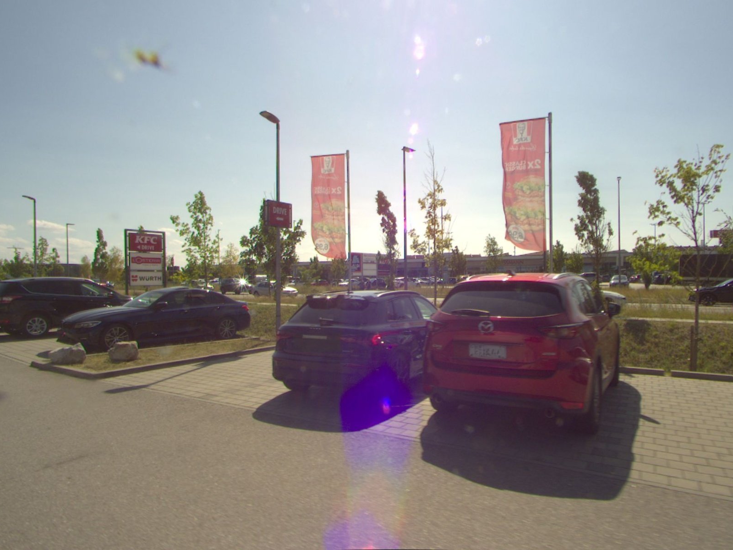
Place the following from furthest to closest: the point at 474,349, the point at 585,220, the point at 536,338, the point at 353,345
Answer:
the point at 585,220
the point at 353,345
the point at 474,349
the point at 536,338

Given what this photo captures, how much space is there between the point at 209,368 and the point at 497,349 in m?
5.93

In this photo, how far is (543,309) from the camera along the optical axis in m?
4.37

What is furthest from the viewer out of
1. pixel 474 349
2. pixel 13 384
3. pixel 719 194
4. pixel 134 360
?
pixel 719 194

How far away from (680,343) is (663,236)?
166 inches

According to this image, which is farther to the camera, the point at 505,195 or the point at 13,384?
the point at 505,195

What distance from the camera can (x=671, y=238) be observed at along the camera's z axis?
11.3 metres

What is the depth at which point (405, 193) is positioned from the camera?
794 inches

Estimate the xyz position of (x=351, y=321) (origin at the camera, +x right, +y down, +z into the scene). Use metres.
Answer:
(-0.18, 0.57, 5.71)

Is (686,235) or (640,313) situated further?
(640,313)

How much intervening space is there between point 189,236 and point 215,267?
196 cm

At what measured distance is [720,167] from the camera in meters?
10.4

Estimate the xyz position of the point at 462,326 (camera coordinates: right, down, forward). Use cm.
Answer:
(97, 50, 447)

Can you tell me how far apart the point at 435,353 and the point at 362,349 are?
3.47 ft

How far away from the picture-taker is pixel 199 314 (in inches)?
482

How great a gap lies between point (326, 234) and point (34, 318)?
9415 millimetres

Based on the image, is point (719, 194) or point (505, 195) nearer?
point (719, 194)

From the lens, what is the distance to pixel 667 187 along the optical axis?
10.9 m

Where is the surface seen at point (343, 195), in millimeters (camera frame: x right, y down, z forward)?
(-870, -3001, 17749)

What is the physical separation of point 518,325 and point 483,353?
446mm

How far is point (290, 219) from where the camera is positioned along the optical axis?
12.8 m

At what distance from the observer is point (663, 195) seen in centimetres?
1084

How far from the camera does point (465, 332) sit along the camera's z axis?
14.6 feet
